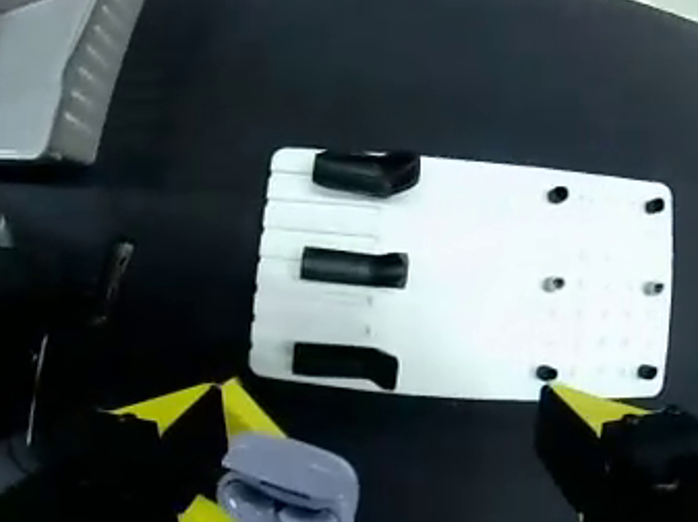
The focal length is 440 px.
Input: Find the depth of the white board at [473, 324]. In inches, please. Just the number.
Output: 11.0
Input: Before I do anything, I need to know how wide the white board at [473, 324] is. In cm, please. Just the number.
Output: 15.8
